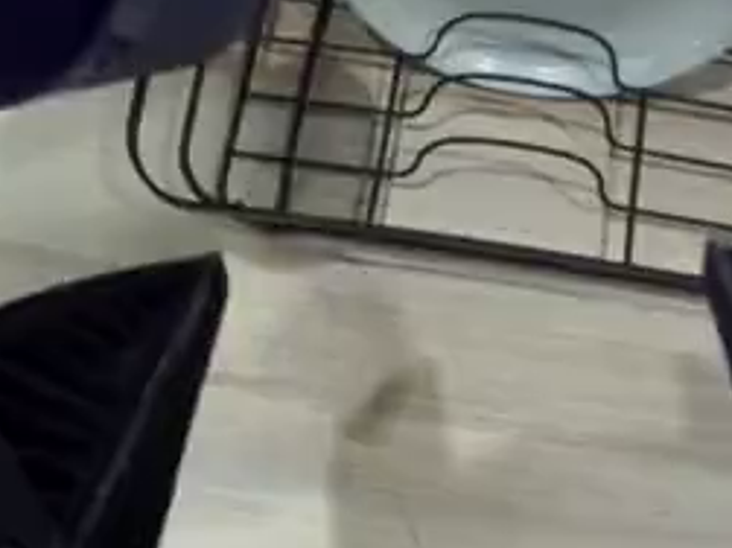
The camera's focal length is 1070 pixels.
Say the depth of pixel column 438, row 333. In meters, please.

0.453

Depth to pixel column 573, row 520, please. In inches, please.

17.2

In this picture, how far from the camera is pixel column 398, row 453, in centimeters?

44.6

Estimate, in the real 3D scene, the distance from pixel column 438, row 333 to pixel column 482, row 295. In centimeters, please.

2.5

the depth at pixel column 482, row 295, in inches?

17.9

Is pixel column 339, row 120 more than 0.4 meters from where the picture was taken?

yes

